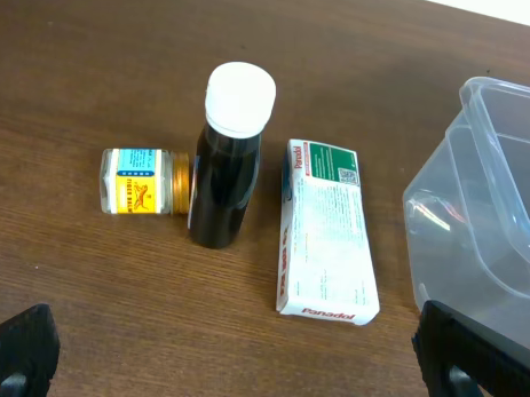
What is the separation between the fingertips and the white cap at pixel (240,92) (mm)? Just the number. 101
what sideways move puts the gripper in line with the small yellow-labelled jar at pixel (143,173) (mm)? left by 54
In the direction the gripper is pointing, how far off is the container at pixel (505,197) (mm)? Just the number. 82
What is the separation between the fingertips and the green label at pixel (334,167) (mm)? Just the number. 181
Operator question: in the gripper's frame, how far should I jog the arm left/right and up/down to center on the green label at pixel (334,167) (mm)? right by 65 / down by 26
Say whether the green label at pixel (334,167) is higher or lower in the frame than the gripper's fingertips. higher
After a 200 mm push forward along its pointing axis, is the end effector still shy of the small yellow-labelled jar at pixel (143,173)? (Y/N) N
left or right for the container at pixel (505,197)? right
